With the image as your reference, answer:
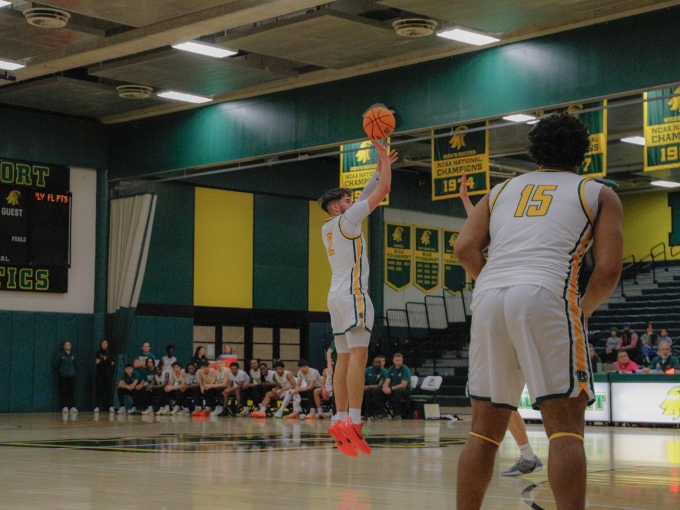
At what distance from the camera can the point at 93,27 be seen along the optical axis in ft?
58.1

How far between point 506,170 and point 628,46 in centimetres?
1351

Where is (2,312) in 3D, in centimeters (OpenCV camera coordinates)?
(-749, 127, 2287)

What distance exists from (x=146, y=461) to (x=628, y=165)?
24.6m

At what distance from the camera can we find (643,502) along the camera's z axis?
5751 mm

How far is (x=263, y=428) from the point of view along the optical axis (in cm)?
1564

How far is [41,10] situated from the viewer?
628 inches

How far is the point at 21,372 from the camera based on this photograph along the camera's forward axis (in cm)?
2320

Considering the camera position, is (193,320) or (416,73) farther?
(193,320)

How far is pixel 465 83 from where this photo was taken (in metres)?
18.0

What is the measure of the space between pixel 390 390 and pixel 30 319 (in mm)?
8712

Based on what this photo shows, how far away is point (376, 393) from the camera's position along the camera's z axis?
66.5ft

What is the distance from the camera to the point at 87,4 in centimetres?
1565

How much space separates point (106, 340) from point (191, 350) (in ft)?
7.76

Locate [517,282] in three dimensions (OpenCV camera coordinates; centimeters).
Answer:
(68, 11, 393)

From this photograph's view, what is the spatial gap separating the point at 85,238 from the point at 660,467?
1838 cm

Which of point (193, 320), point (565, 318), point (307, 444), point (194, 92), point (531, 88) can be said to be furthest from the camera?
point (193, 320)

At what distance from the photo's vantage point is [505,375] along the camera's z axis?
3957mm

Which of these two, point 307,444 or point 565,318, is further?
point 307,444

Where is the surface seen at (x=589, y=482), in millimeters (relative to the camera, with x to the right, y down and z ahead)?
(1674, 1526, 6923)

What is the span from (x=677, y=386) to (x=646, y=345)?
656cm

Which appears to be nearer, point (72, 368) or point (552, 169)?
point (552, 169)

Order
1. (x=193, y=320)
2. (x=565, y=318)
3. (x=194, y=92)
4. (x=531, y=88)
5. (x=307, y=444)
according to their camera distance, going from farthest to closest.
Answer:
1. (x=193, y=320)
2. (x=194, y=92)
3. (x=531, y=88)
4. (x=307, y=444)
5. (x=565, y=318)
